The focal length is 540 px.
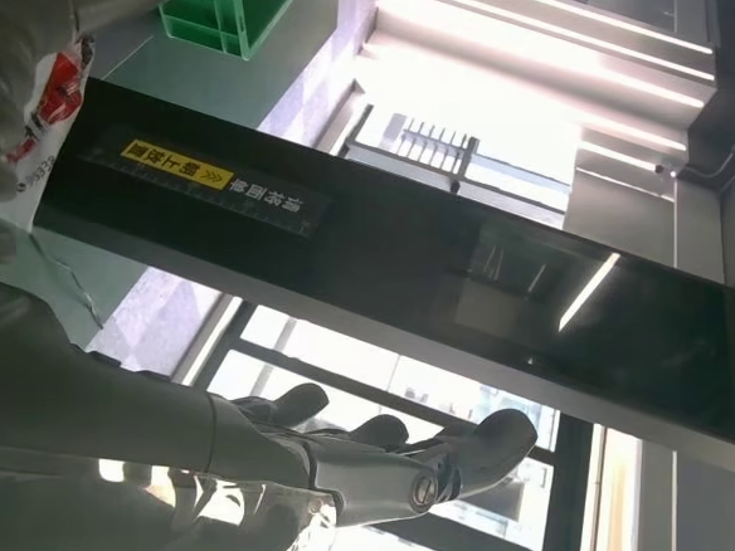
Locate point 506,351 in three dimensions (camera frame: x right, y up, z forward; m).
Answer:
(0.101, -0.055, 0.386)

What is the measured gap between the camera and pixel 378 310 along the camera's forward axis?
1.295 ft

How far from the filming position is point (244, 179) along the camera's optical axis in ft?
1.495

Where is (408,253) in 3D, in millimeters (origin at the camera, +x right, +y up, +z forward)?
(33, 17, 426)

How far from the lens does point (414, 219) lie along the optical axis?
44.6cm

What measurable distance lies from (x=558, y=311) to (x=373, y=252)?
0.149 meters

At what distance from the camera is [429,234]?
0.438 m

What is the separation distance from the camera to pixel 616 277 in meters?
0.430

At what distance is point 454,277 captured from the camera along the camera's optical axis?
0.416m

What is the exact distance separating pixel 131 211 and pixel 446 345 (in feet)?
0.861

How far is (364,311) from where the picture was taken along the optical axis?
394mm

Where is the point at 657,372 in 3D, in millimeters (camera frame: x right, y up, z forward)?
(213, -72, 386)

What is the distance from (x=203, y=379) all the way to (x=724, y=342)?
3.054 meters

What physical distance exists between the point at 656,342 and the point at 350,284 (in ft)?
0.772

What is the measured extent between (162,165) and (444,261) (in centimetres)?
24.6

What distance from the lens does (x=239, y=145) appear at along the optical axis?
1.570 ft

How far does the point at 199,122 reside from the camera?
49.2 cm

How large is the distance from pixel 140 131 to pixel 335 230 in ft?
0.649
